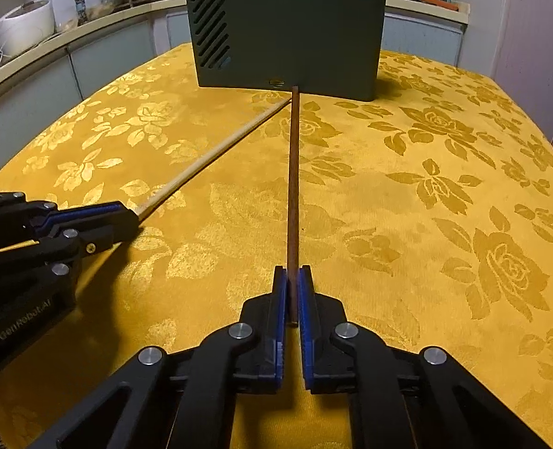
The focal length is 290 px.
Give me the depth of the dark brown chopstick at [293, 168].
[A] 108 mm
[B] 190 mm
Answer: B
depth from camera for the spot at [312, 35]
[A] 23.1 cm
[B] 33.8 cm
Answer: A
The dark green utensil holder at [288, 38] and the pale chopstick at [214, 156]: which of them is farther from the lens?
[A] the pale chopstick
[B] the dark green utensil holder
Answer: B
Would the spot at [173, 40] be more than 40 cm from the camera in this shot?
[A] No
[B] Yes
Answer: B
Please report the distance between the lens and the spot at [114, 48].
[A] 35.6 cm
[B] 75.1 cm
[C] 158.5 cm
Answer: B
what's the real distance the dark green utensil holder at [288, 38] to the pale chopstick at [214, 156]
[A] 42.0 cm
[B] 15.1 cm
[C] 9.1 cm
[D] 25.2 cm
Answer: B
